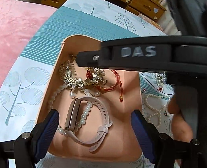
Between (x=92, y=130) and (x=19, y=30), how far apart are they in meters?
0.433

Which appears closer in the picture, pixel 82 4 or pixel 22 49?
pixel 22 49

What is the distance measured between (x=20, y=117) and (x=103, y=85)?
0.142 metres

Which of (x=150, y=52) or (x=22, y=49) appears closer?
(x=150, y=52)

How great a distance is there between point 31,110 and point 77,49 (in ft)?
0.425

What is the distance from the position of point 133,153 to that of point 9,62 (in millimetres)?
379

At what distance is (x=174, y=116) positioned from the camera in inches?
3.54

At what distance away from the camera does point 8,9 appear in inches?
14.12

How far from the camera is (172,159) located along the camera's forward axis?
0.181 feet

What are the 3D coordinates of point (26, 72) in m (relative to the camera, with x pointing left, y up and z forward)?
(0.122, 0.018, 0.165)

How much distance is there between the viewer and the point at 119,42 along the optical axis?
77 millimetres

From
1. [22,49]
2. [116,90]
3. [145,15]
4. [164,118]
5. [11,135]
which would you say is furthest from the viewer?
[145,15]

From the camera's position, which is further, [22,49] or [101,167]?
[22,49]

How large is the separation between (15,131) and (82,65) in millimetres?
125

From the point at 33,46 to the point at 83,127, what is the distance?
0.555ft

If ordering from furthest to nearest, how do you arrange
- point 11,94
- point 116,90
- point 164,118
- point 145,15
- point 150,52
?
point 145,15 > point 164,118 > point 116,90 > point 11,94 > point 150,52

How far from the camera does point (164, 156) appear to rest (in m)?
0.059

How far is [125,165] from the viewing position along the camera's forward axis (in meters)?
0.157

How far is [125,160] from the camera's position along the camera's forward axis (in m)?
0.127

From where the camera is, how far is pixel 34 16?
1.312 feet

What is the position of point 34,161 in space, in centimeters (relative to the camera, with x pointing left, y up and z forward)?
(4.1, -4.8, 5.4)

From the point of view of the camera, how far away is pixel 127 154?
15.2cm

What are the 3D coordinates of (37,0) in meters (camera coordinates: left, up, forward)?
(0.669, 0.877, 0.904)
